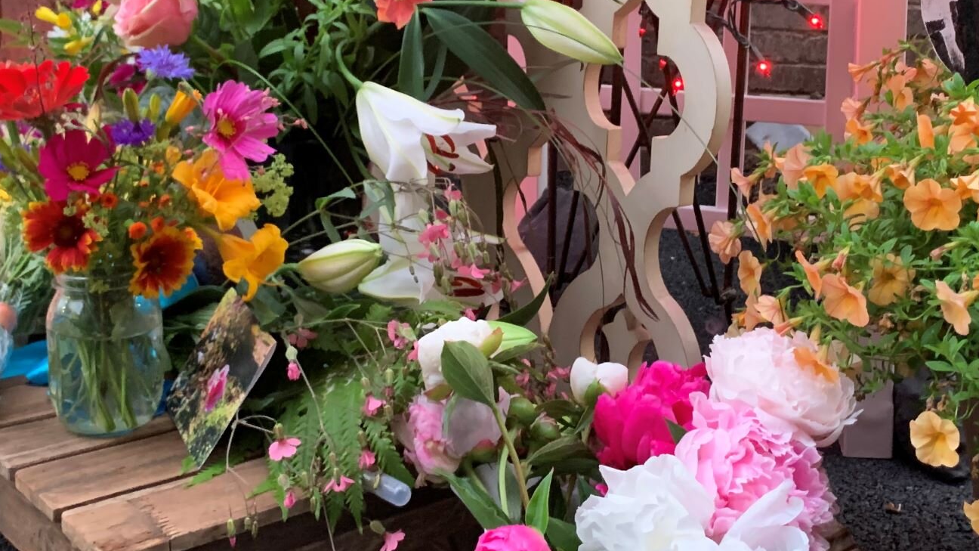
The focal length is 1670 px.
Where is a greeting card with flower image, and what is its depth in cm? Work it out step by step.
Location: (219, 377)
Opposite edges: (189, 464), (247, 304)
Apparent size = sqrt((247 - 189)^2 + (464 - 304)^2) = 170 px
True size: about 14.5 cm
Depth = focal length * true size / apparent size = 1670 * 14.5 / 170 = 142.4 cm
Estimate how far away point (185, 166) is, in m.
1.371
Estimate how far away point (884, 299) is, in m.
1.332
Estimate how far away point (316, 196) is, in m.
1.686
